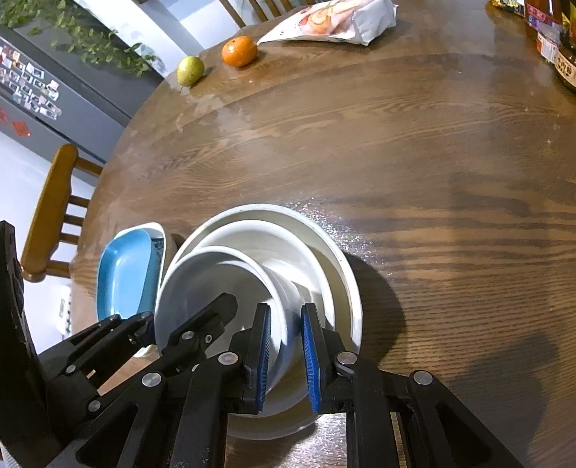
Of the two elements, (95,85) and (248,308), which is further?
(95,85)

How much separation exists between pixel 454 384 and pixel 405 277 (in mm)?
84

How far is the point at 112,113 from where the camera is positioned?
0.932m

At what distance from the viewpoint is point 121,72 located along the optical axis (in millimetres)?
924

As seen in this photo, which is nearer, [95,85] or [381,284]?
[381,284]

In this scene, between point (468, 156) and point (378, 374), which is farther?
point (468, 156)

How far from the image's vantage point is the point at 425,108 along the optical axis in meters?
0.194

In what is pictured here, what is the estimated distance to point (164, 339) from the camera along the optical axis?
0.413 ft

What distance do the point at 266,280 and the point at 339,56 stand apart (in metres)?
0.317

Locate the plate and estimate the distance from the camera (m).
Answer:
[326,244], 0.128 m

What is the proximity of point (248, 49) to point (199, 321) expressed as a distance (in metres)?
0.407

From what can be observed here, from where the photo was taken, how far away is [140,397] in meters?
0.053

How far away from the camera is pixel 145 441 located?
0.128ft

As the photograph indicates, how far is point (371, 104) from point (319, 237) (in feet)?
0.575

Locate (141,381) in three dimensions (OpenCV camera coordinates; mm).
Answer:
(-47, 46, 60)

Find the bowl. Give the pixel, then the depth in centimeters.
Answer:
(212,280), 14.7 centimeters

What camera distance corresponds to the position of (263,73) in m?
0.326

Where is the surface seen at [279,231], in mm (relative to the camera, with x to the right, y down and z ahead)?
(-5, -1, 136)

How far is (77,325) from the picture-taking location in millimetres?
333
